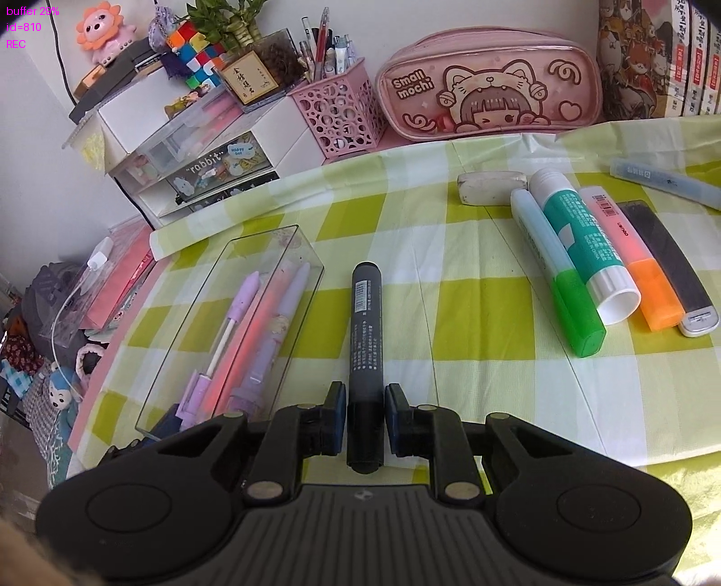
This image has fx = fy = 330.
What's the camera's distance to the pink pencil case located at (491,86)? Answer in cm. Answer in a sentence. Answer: The camera is 24 cm from the pink pencil case located at (491,86).
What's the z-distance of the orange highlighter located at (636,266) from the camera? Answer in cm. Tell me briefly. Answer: 14 cm.
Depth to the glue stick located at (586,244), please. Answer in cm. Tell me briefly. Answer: Maybe 15 cm.
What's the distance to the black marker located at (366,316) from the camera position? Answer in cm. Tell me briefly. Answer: 19 cm, roughly.
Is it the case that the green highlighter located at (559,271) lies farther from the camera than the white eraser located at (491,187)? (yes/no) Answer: no
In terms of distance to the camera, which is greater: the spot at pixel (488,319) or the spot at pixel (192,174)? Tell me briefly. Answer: Probably the spot at pixel (192,174).
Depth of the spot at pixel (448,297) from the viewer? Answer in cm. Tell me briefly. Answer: About 19 cm.
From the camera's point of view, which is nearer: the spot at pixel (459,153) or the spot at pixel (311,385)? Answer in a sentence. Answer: That's the spot at pixel (311,385).
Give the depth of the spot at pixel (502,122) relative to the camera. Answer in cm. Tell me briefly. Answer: Roughly 27 cm.
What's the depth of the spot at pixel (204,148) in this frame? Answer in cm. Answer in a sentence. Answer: I'd estimate 30 cm.
